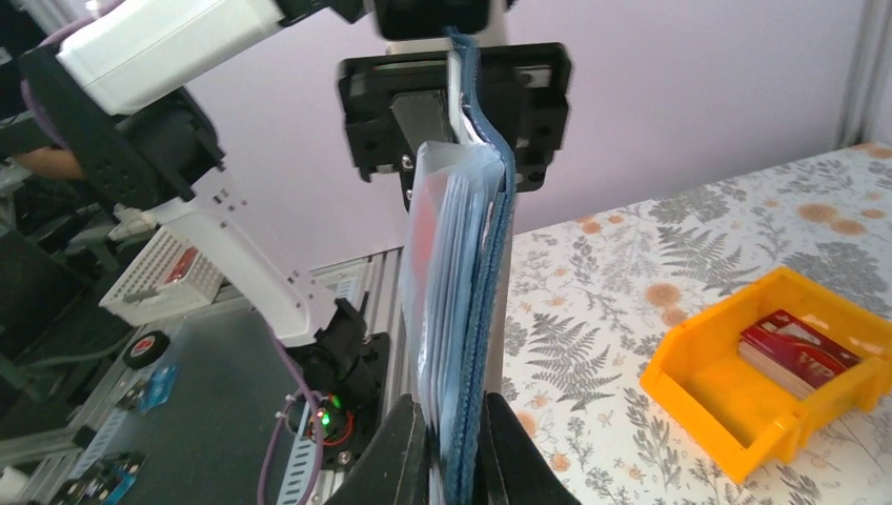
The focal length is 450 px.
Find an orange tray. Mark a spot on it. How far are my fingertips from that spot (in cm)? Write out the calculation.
Where the fingertips would meet: at (457, 417), depth: about 9.5 cm
Orange tray: at (748, 421), depth: about 42.1 cm
Forward = object depth - fingertip depth = 42.1 - 9.5 = 32.6 cm
Right of the fingertips: about 28.1 cm
Down from the fingertips: about 12.1 cm
Total distance = sqrt(forward^2 + right^2 + down^2) = sqrt(32.6^2 + 28.1^2 + 12.1^2) = 44.7 cm
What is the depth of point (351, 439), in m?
0.535
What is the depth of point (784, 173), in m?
0.664
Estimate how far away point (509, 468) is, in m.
0.062
